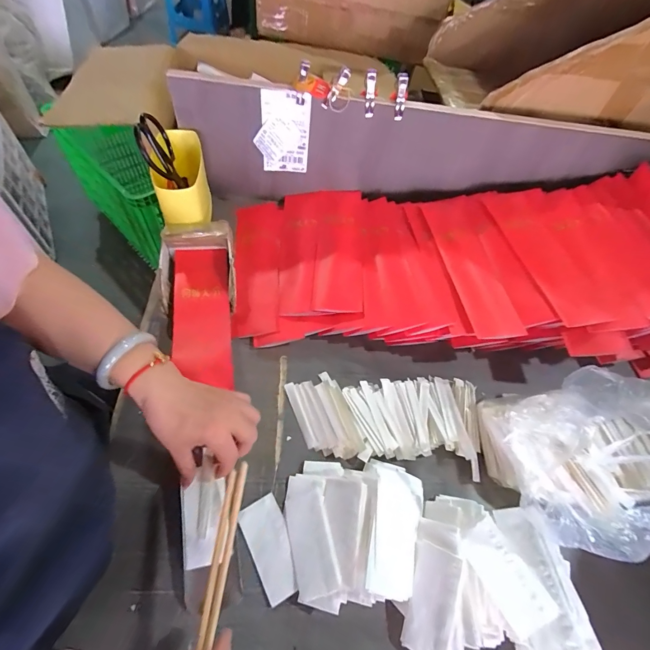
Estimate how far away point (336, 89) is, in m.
0.506
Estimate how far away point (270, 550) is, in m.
0.369
